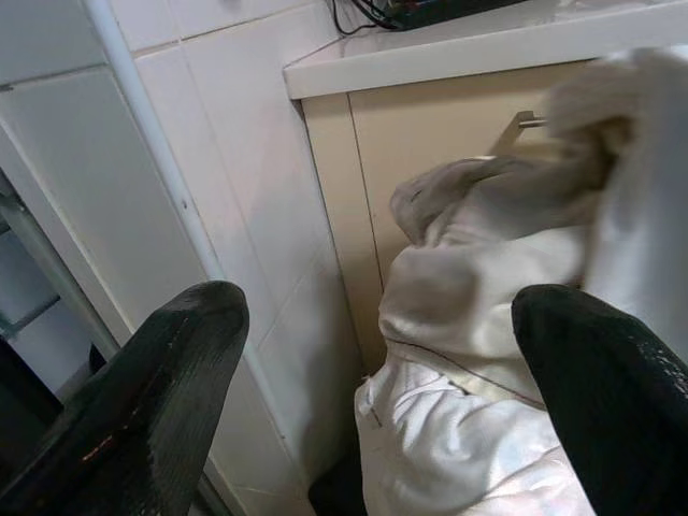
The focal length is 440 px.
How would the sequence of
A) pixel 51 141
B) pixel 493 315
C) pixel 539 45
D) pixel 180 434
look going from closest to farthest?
pixel 180 434 → pixel 493 315 → pixel 51 141 → pixel 539 45

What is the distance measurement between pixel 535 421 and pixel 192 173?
0.931ft

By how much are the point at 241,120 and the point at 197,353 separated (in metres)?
0.352

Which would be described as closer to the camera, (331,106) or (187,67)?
(187,67)

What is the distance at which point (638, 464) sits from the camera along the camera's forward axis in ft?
0.201

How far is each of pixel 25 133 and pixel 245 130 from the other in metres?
0.167

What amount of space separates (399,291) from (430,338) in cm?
4.7

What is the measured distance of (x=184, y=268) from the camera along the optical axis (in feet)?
1.165

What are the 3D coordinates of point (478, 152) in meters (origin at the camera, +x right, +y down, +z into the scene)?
(0.143, -0.121, 0.460)

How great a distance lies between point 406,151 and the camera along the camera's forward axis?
1.587 ft

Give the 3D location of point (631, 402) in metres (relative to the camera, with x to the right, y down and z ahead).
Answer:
(0.042, 0.021, 0.063)

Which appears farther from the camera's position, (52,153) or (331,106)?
(331,106)

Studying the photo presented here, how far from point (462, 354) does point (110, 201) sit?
0.284m

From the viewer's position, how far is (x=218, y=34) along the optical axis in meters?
0.352

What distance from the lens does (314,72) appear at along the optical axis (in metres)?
0.448

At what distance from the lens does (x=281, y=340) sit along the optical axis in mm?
465

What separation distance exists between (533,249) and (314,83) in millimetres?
325

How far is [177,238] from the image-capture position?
1.106ft

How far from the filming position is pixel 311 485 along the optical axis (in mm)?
553

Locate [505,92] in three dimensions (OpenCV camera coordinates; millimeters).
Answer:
(157, -169, 418)

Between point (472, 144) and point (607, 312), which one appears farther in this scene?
point (472, 144)

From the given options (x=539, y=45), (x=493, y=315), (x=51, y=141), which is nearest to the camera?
(x=493, y=315)

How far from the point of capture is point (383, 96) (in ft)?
1.493
